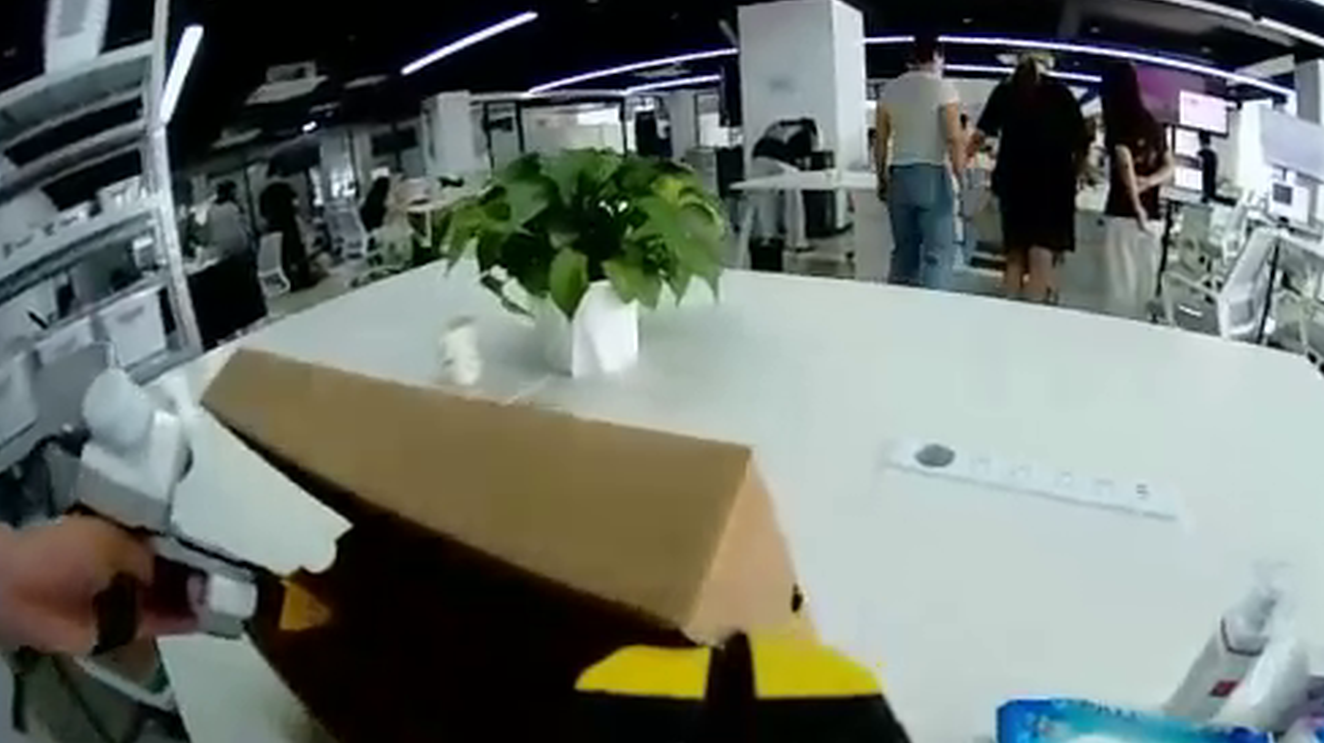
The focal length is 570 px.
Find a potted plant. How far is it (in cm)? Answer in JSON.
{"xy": [590, 231], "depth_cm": 63.7}
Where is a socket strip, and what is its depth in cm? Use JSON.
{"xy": [923, 456], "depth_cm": 51.9}
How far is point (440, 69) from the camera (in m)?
5.196
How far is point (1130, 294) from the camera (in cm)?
224.5
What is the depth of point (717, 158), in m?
5.642
